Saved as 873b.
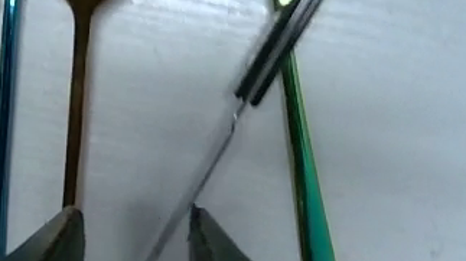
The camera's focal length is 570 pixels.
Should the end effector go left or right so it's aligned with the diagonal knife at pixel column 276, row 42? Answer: right
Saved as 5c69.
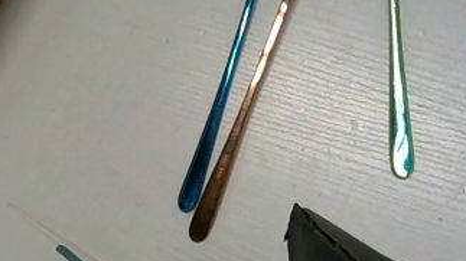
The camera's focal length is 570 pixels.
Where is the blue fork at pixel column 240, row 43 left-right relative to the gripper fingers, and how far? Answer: 2.0 inches to the right
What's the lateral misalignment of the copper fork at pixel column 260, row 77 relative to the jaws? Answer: 2.4 inches to the right
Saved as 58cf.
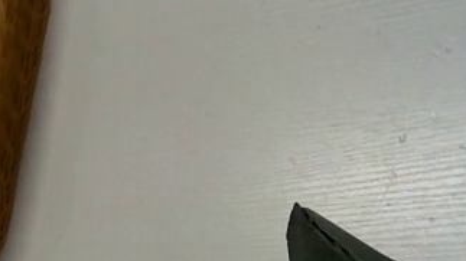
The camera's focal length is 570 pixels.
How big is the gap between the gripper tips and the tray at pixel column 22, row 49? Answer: 13.9 inches
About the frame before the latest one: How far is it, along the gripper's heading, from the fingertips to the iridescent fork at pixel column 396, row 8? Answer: 6.5 inches
